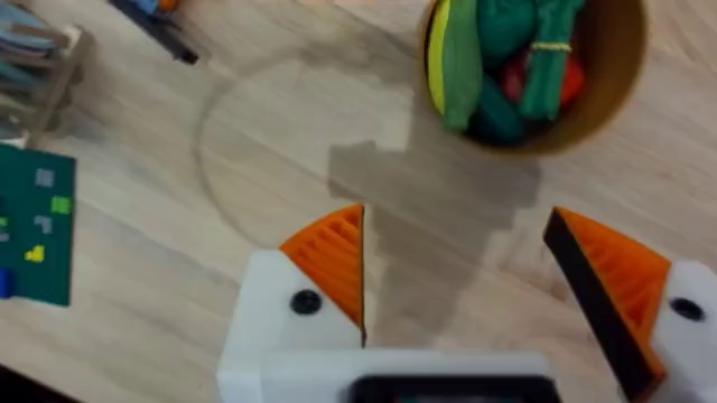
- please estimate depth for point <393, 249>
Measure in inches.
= 15.7
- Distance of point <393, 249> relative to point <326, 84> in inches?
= 6.6
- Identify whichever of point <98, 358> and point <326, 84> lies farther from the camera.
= point <98, 358>
